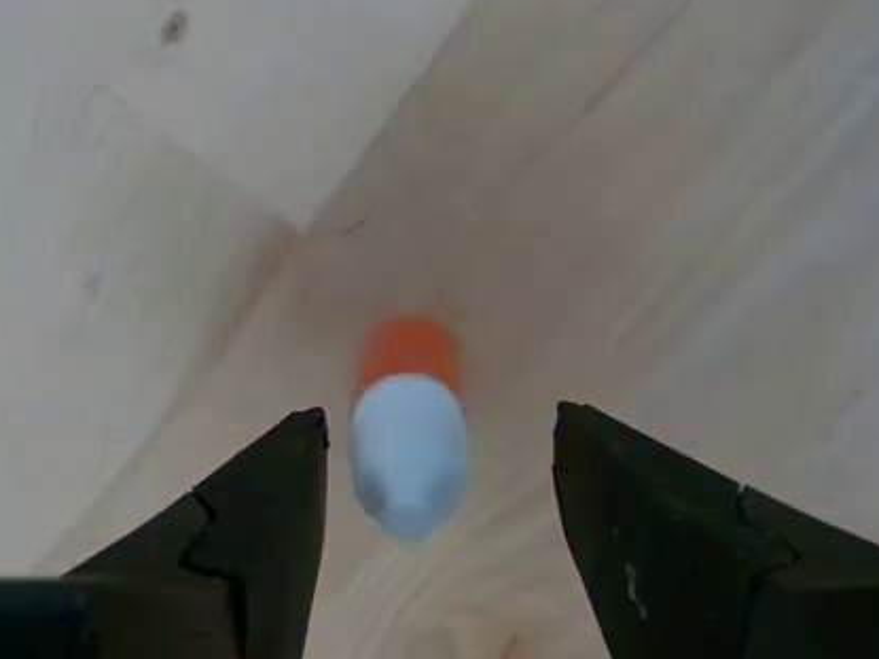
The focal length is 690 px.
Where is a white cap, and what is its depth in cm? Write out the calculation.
Position in the image: (407, 424)
Edge pixels: (408, 373), (408, 541)
Apparent size = 541 - 373 = 168 px
True size ≈ 2.6 cm
Distance = focal length * true size / apparent size = 690 * 2.6 / 168 = 10.7 cm
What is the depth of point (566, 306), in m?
0.130
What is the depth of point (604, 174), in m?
0.123
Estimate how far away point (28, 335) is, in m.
0.139
